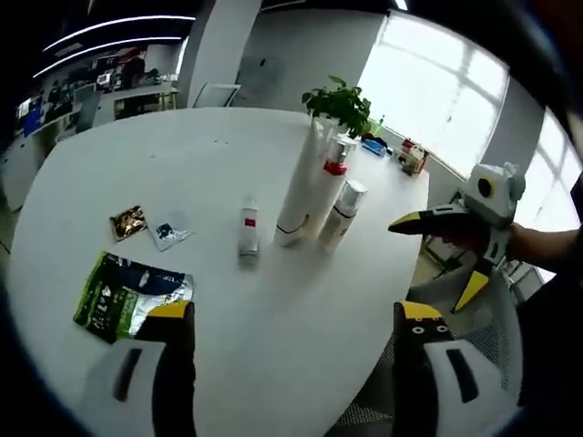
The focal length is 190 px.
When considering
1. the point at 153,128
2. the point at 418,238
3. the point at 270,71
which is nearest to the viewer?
the point at 418,238

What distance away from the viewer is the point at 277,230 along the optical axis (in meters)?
0.273

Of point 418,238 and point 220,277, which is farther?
point 418,238

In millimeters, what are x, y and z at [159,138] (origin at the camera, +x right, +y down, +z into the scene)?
(-426, -249, 457)

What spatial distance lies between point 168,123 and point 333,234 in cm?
74.7

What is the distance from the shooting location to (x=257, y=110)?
1.076 meters

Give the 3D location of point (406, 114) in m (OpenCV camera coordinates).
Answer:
(1.341, -1.249, 1.782)

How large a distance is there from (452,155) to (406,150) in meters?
1.170

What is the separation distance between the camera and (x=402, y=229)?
0.232 metres

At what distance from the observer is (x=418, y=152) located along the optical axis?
0.900 meters

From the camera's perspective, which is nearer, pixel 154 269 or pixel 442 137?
pixel 154 269

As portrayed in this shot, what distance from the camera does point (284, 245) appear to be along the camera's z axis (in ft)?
0.938

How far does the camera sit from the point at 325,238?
11.01 inches

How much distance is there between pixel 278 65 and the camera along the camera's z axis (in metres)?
2.410

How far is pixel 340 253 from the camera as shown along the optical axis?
314mm

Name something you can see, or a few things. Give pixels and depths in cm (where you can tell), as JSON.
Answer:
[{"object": "tall white tube", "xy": [297, 197], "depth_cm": 23.0}, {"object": "small white pump bottle", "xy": [342, 215], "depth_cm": 24.9}, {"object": "red collar", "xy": [335, 168], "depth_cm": 24.7}, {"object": "potted plant", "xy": [339, 106], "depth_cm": 79.8}, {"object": "red label", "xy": [250, 223], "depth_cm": 26.4}, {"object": "green foil packet", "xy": [133, 293]}]

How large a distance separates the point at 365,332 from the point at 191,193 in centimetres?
36.2

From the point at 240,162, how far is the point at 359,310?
1.362 feet
